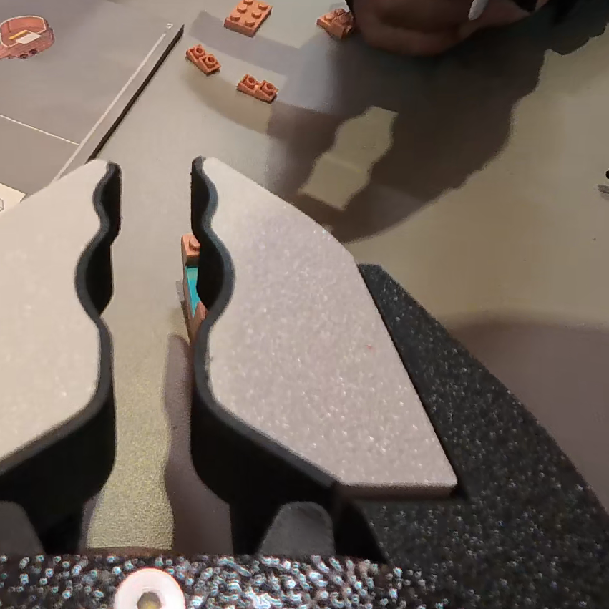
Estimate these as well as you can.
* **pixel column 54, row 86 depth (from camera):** 22.0 cm.
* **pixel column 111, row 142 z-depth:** 21.7 cm.
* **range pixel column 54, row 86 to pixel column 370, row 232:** 14.4 cm.
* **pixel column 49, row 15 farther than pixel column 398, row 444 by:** 16.6 cm.
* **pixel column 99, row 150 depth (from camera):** 21.2 cm.
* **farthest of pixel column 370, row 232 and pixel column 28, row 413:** Pixel column 370, row 232.
